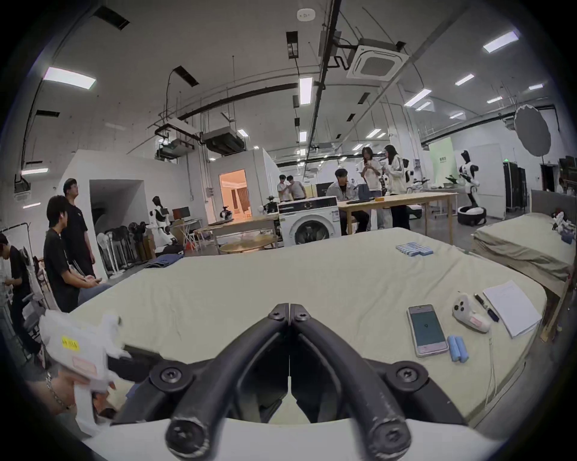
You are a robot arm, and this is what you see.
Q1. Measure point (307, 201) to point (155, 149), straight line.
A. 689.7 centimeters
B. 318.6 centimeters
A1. A

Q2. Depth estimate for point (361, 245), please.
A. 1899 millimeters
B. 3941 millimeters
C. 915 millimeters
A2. C

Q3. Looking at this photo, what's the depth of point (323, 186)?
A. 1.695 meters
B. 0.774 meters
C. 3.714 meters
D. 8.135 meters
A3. D

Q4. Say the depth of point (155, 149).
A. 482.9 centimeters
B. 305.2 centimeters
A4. A

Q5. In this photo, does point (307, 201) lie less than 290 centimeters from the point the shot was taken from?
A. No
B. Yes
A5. B

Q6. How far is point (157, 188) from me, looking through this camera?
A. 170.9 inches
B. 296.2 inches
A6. A

